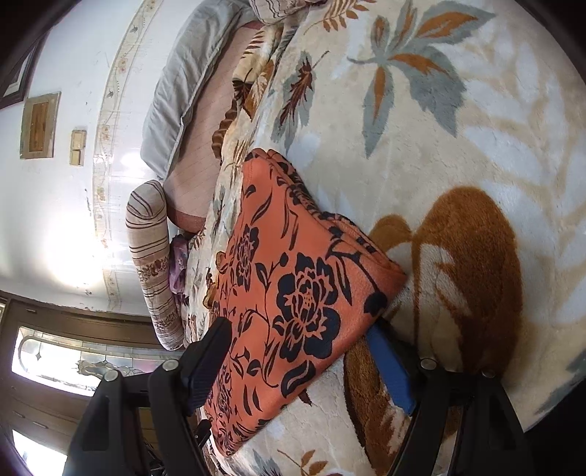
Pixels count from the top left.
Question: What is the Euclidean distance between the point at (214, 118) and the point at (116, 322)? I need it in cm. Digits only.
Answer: 131.8

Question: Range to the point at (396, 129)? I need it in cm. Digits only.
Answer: 10.2

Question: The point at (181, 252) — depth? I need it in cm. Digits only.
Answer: 66.8

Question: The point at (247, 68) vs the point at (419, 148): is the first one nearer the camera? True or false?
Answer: false

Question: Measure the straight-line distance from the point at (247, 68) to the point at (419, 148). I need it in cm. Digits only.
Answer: 43.4

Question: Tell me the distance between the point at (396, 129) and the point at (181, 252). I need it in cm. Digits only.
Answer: 71.1

